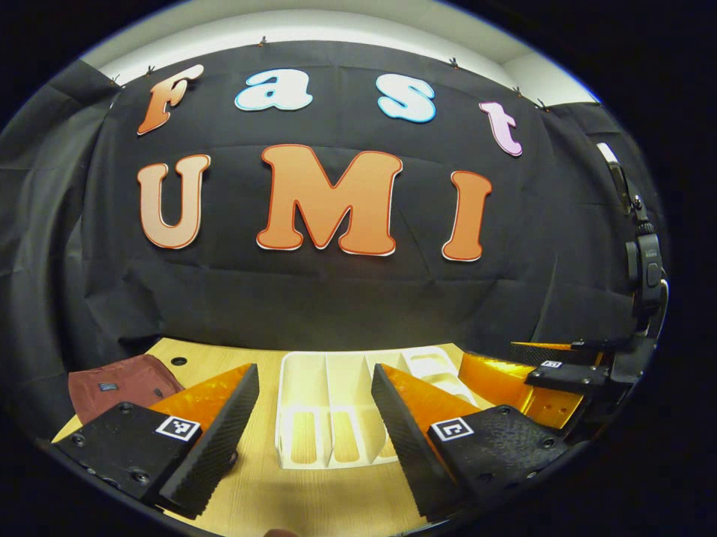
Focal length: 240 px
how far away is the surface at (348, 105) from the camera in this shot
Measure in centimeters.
around 21.9 cm
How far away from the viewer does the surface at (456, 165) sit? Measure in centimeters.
around 25.2 cm
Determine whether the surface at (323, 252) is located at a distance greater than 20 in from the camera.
no
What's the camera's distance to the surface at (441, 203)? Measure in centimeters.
around 26.2 cm
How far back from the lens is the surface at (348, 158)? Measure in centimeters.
around 23.6 cm
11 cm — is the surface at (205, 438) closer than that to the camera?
yes
